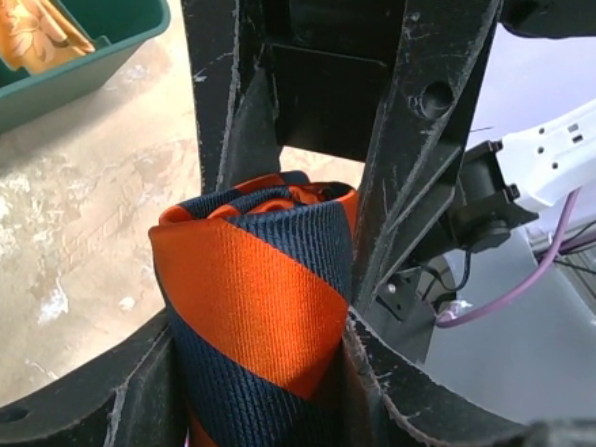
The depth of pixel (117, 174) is 0.38 metres.
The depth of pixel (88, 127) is 0.38 metres.
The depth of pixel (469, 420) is 0.07 metres.
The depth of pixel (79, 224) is 0.35 metres.
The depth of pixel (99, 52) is 0.30 metres.
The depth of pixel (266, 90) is 0.15 metres.
